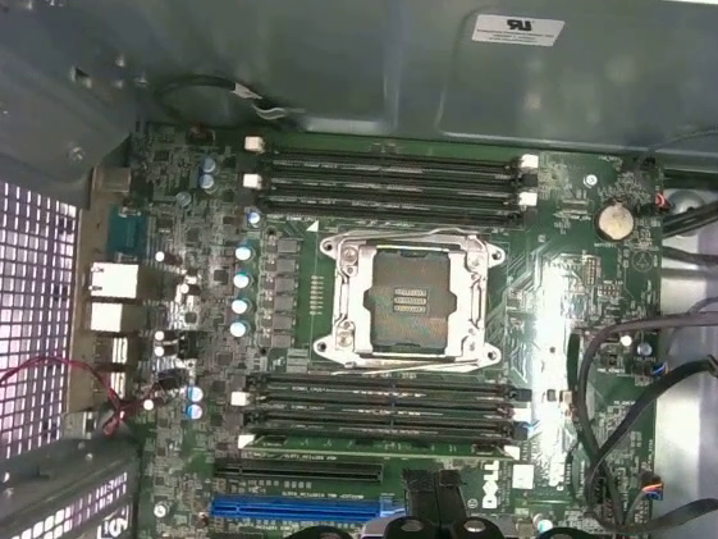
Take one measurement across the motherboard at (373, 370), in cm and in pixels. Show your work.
Actual span ~ 24.5 cm
Opposite edges: (118, 361), (570, 378)
Span in pixels = sqrt((570 - 118)**2 + (378 - 361)**2) = 452 px
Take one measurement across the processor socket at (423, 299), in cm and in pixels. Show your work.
Actual span ~ 8.4 cm
Opposite edges: (334, 297), (485, 302)
Span in pixels = sqrt((485 - 334)**2 + (302 - 297)**2) = 151 px
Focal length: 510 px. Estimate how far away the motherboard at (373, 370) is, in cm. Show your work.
Distance from the camera = focal length * actual span / span in pixels = 510 * 24.5 / 452 = 27.6 cm
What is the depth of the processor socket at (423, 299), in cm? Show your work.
Distance from the camera = focal length * actual span / span in pixels = 510 * 8.4 / 151 = 28.4 cm
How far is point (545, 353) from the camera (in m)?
0.285
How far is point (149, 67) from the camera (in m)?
0.219
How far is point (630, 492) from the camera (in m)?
0.284
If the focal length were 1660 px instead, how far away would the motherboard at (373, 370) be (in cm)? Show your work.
Distance from the camera = focal length * actual span / span in pixels = 1660 * 24.5 / 452 = 90.0 cm
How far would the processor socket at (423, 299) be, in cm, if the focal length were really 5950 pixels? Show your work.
Distance from the camera = focal length * actual span / span in pixels = 5950 * 8.4 / 151 = 331.0 cm
